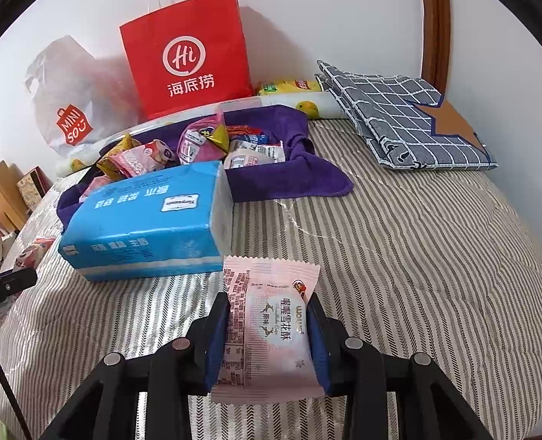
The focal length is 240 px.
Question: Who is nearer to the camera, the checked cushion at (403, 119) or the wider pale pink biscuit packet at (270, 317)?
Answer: The wider pale pink biscuit packet.

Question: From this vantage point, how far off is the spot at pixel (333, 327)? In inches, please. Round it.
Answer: Roughly 3 in.

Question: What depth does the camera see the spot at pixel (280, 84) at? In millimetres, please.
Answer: Roughly 435 mm.

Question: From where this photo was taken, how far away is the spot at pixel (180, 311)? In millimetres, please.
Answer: Roughly 154 mm.

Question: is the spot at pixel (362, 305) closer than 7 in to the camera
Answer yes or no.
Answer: Yes.

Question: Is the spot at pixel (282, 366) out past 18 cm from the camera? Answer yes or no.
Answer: No.

